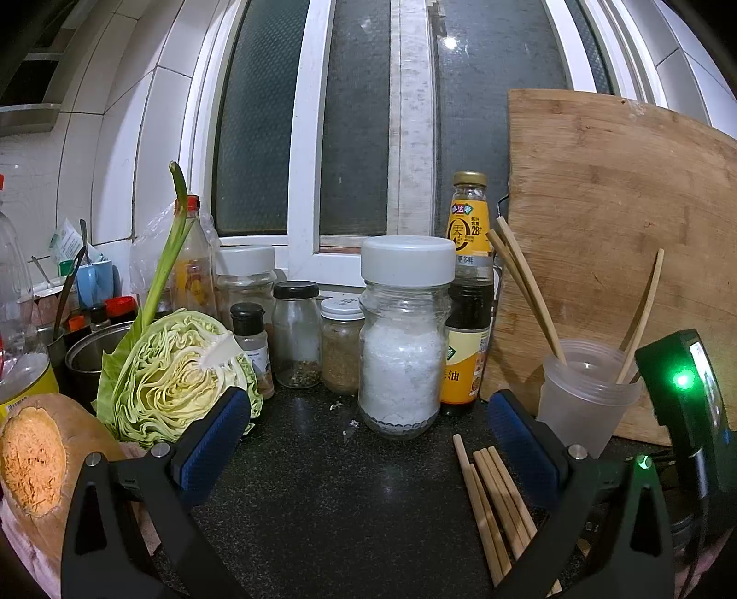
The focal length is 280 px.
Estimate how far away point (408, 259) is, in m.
0.191
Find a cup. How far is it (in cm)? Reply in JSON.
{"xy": [585, 396], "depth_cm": 14.5}
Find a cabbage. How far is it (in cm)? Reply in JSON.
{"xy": [175, 373], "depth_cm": 20.2}
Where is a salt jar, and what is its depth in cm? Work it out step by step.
Position in the image: (406, 341)
Edges: (360, 335), (447, 337)
Apparent size = sqrt((447 - 360)^2 + (337 - 335)^2) = 87 px
Real size ≈ 7.4 cm
Distance = focal length * real size / apparent size = 280 * 7.4 / 87 = 23.8 cm
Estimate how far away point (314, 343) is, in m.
0.321
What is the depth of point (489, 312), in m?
0.255
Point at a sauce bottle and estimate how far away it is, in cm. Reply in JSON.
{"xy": [468, 295], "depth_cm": 24.4}
